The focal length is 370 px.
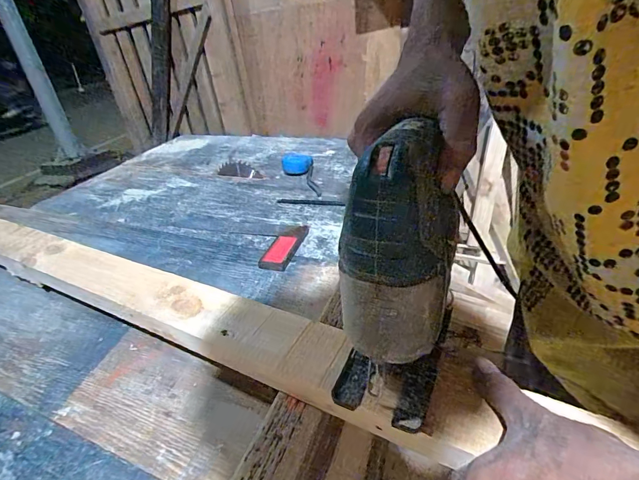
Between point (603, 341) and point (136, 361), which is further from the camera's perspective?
point (136, 361)

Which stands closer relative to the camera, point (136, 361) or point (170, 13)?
point (136, 361)

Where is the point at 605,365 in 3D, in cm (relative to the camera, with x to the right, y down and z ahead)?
(22.7, 10.2, 32.3)

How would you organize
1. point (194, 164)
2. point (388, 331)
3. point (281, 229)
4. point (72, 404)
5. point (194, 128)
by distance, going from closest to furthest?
point (388, 331), point (72, 404), point (281, 229), point (194, 164), point (194, 128)

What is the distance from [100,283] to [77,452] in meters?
0.203

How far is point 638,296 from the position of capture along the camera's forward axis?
237 mm

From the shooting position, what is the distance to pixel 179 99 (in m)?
1.924

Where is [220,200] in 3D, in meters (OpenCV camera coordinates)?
(-0.214, -0.082, 0.772)

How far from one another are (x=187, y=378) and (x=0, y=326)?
30.4 centimetres

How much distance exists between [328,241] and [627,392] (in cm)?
39.6

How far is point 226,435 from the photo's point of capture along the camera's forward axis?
1.094ft

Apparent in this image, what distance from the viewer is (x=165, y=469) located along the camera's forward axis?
308 millimetres

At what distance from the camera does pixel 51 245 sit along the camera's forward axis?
20.83 inches

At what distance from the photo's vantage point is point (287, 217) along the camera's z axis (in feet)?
2.274

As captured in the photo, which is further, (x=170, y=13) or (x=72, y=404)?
(x=170, y=13)

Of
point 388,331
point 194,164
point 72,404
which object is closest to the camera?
point 388,331

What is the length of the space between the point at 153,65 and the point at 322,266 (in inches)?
71.08

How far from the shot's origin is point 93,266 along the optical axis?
1.571ft

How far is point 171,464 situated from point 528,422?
0.283 m

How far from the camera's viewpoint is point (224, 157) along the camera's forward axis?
3.283 ft

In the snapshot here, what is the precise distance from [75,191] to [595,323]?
100.5cm

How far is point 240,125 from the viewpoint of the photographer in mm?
1951

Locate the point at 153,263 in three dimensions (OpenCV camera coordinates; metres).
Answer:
(-0.270, 0.039, 0.575)
